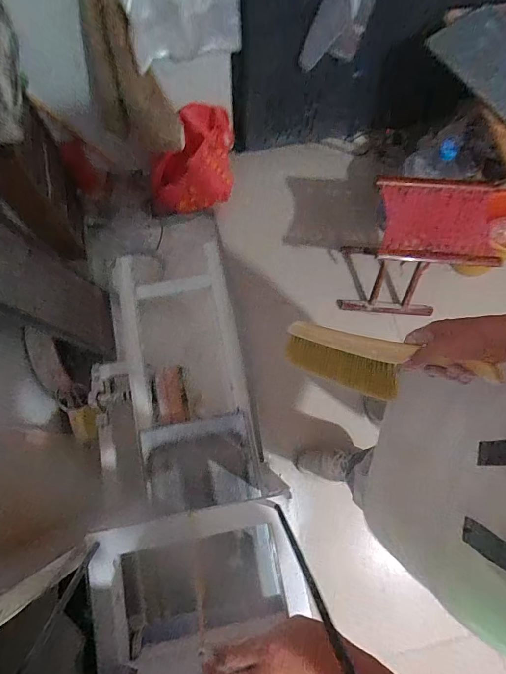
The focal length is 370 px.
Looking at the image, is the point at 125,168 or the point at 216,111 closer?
the point at 216,111

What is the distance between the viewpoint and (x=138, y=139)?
4.310 ft

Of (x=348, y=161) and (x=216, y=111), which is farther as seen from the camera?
(x=348, y=161)

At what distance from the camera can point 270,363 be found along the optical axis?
140.3cm

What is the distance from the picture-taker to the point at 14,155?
1.03 metres

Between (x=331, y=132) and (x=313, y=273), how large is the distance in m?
0.66

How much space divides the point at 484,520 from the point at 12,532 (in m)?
0.82

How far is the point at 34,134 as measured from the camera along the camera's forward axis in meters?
1.16

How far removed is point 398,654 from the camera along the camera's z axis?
1060 mm

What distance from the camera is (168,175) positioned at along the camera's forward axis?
1374mm

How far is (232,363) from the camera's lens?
1.37m

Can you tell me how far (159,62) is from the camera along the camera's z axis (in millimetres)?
1074

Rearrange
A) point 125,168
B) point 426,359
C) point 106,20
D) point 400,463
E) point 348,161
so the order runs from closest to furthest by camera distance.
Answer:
point 426,359 < point 400,463 < point 106,20 < point 125,168 < point 348,161

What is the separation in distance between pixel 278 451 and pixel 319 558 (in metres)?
0.36

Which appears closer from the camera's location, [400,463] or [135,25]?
[400,463]

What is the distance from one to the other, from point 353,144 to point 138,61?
1041 millimetres

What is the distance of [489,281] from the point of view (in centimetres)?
195.3

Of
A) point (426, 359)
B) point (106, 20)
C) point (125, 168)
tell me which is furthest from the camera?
point (125, 168)

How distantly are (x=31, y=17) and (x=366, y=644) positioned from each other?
191.9 cm

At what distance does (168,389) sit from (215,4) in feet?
3.29

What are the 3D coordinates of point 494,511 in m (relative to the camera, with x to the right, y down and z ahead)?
(0.291, 0.211, 0.444)

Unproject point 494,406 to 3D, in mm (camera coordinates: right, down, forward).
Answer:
(339, 98, 526)

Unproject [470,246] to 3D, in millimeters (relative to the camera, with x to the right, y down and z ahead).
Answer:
(629, -258, 1105)
